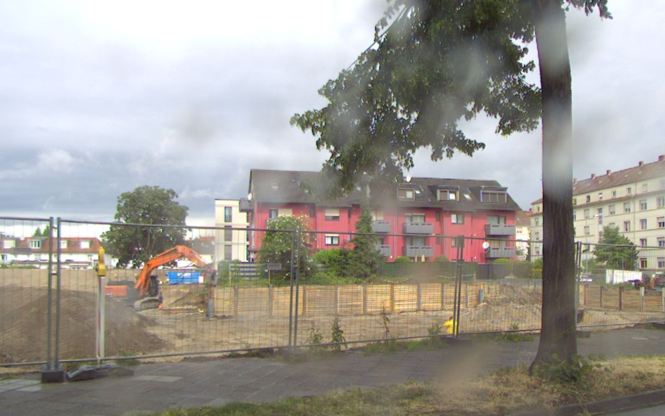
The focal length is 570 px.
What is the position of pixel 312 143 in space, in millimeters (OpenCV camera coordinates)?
(-282, -866, 8172)

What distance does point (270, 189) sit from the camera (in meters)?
67.3

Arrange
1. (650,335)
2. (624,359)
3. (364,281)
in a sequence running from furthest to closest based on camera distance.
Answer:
1. (364,281)
2. (650,335)
3. (624,359)

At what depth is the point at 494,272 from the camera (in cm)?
6111

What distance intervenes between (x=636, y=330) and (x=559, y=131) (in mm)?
7370

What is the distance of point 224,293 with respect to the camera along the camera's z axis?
44.4 m

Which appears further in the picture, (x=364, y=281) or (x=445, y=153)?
(x=364, y=281)

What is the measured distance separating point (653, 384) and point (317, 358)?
4702 mm

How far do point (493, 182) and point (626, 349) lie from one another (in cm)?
6715

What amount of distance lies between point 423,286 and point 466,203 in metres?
21.4

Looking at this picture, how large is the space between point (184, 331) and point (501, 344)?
25114 millimetres

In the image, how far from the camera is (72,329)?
26.5 m

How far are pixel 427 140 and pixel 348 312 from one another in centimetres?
4058

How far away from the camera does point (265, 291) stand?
45.8 metres

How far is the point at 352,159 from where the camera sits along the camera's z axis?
293 inches

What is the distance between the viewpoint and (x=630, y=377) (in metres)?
7.19

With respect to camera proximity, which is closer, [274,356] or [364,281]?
[274,356]

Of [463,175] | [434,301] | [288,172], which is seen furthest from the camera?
[463,175]

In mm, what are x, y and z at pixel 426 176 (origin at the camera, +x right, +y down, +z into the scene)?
(12597, -3977, 77058)

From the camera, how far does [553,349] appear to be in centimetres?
717

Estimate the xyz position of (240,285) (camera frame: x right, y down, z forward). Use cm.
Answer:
(-724, 581, 4485)

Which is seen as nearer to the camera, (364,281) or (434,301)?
(364,281)

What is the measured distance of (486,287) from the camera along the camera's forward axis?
5881 cm
